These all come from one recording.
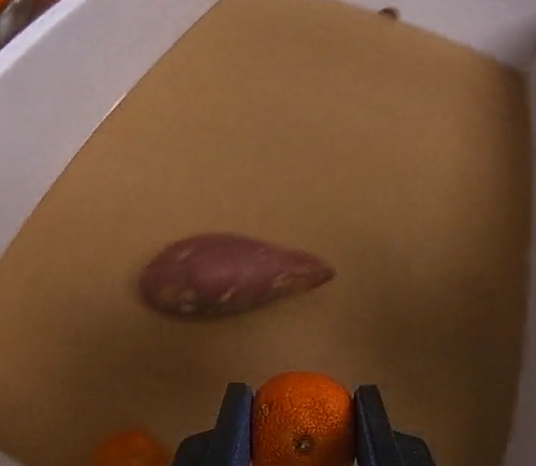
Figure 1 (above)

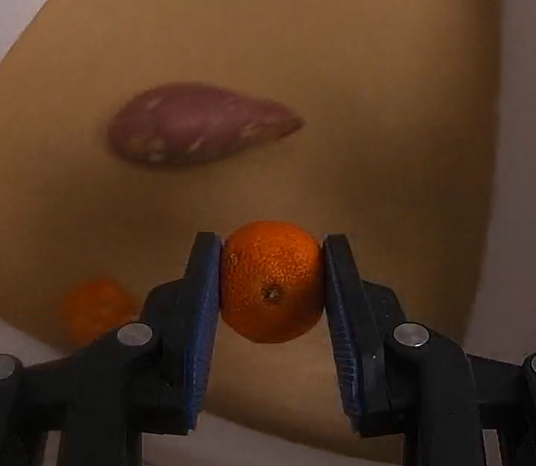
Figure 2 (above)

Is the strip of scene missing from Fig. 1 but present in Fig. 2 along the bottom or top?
bottom

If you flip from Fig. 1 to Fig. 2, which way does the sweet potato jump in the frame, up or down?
up

